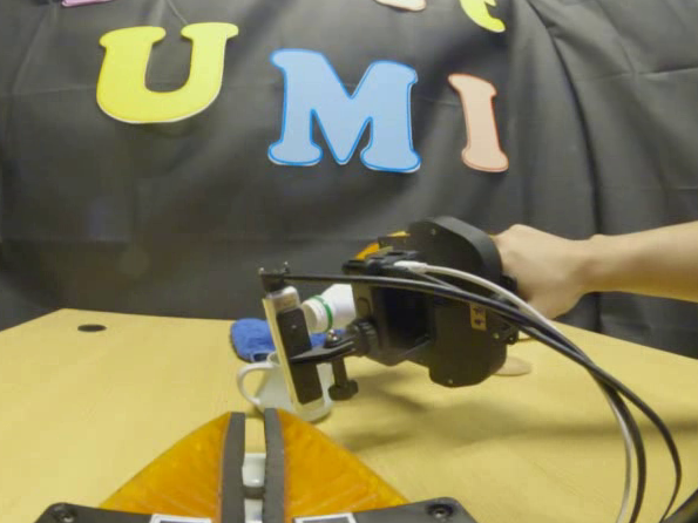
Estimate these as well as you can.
How far back from the lens is point (519, 77)?
Answer: 95.3 cm
How far back from the lens is point (39, 177)?
Answer: 61.1 cm
How far back from the lens is point (157, 195)?
Answer: 72.9 cm
How far back from the lens is point (467, 437)?
Answer: 32.9 cm
